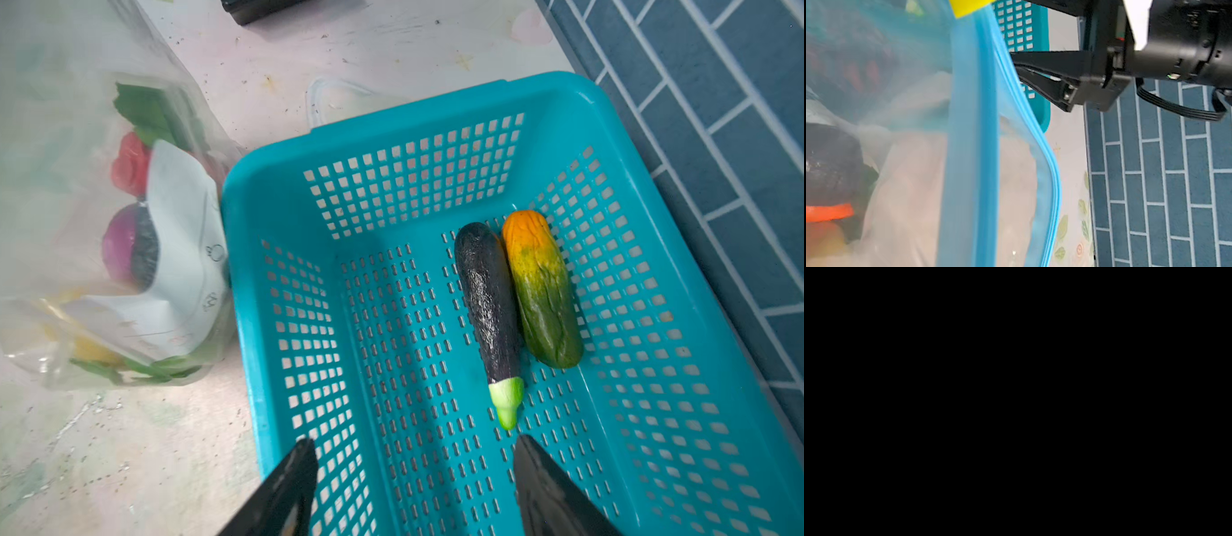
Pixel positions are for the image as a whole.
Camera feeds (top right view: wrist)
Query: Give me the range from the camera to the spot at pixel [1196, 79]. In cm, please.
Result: 26.3cm
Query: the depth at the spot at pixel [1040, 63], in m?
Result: 0.238m
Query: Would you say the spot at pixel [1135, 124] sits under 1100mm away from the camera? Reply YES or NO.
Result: YES
